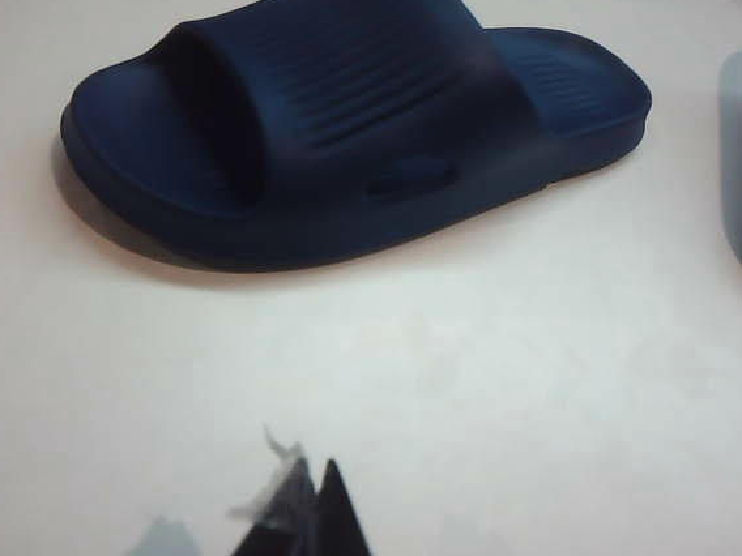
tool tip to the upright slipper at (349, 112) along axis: 13 centimetres
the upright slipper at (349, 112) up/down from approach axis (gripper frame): up: 2 centimetres
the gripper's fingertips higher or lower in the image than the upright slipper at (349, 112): lower
